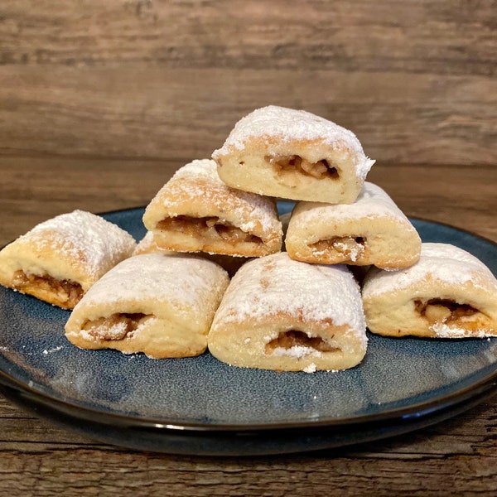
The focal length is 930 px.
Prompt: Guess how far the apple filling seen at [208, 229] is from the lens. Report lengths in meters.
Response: 0.343

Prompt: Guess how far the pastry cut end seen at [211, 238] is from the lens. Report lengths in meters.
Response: 0.343

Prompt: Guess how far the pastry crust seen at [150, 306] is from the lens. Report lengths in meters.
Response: 0.312

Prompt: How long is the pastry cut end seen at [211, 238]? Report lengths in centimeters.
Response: 4.8

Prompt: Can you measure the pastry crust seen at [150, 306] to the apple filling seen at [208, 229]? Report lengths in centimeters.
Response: 4.5

